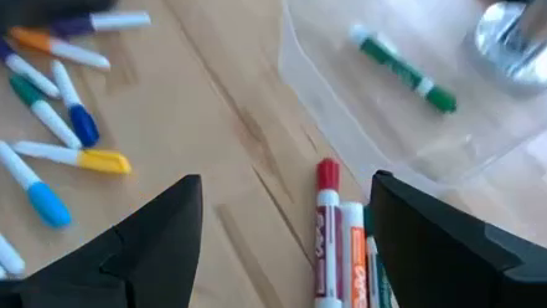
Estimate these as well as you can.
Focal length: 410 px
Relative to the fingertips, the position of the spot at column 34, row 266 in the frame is lower.
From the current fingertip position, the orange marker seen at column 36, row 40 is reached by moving 7.9 inches to the left, 0.1 inches up and 9.9 inches forward.
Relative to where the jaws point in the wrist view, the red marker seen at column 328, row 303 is 5.8 inches down.
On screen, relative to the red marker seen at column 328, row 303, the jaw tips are higher.
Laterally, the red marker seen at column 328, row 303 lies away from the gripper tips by 1.4 inches to the right.
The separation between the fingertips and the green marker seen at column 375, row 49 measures 12.1 inches.
